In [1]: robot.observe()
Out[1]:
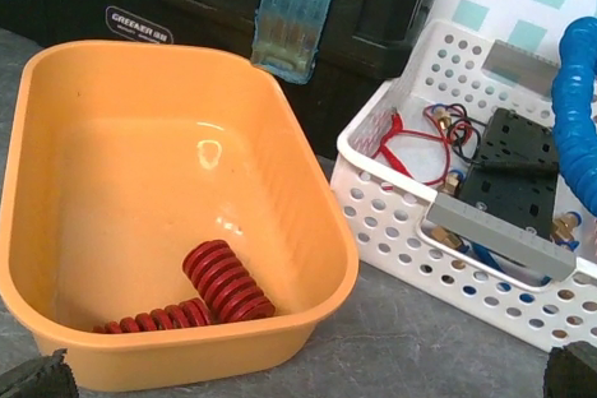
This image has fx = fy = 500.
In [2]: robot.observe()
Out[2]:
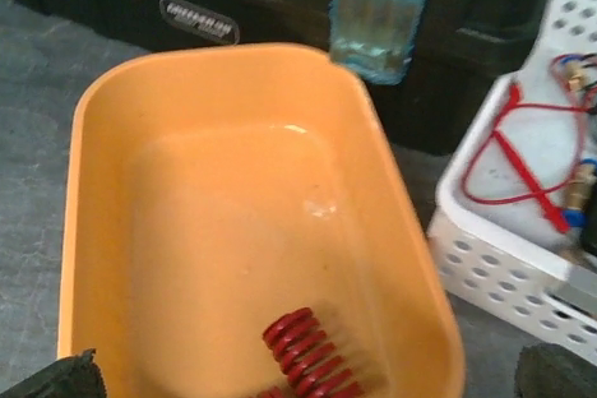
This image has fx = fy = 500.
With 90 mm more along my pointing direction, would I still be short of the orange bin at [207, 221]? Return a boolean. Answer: True
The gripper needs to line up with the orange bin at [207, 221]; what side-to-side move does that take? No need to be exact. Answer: My estimate is 56 mm to the left.
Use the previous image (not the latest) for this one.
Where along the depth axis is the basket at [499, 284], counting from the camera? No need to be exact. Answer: The depth is 298 mm.
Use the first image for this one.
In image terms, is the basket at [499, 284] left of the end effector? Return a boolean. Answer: False
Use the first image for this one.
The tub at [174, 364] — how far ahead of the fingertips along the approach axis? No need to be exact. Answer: Close to 89 mm.
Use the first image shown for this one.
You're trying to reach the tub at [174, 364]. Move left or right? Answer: I'm going with left.
